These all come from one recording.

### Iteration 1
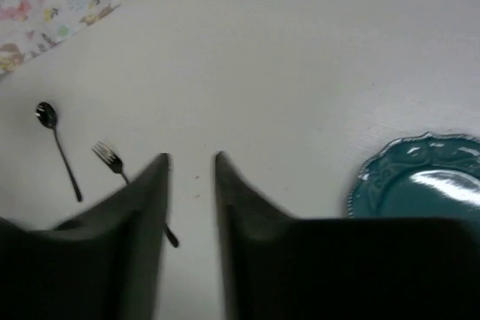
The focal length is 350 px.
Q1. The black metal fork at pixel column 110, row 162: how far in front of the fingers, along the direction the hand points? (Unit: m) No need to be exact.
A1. 0.22 m

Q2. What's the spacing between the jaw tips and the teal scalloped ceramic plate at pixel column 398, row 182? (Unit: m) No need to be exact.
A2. 0.35 m

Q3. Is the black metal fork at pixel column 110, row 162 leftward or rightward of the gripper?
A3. left


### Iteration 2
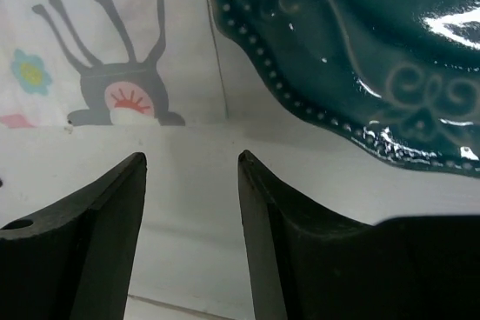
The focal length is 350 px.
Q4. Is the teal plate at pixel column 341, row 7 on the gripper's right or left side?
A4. right

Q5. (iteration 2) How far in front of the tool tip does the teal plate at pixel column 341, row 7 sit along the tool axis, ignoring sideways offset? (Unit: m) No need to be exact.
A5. 0.02 m


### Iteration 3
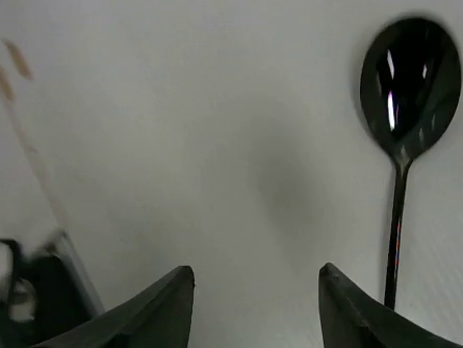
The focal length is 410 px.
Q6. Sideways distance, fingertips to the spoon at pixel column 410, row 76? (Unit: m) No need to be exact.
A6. right by 0.06 m

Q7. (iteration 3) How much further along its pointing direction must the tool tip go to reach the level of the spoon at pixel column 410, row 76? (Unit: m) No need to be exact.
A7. 0.07 m

